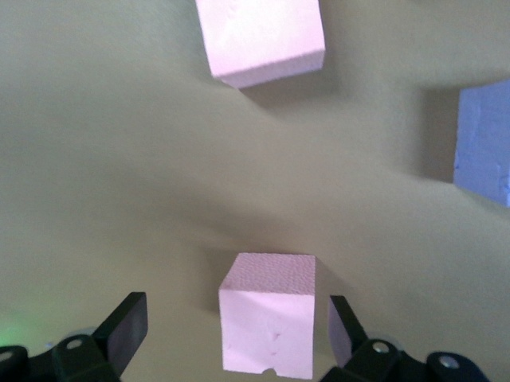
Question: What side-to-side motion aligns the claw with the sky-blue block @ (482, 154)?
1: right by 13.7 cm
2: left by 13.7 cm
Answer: 1

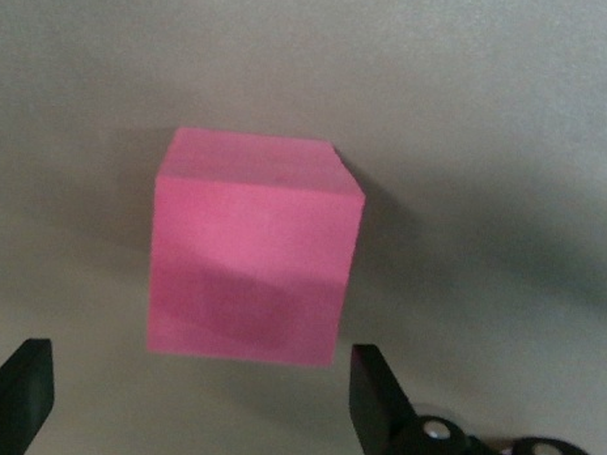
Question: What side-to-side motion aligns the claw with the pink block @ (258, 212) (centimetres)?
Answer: right by 1.7 cm

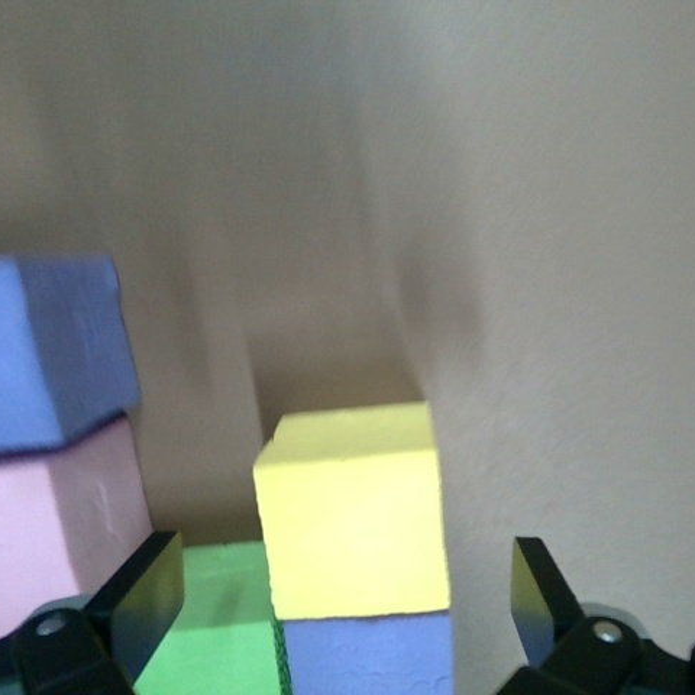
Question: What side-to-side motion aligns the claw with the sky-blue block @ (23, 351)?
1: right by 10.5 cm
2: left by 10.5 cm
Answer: 2

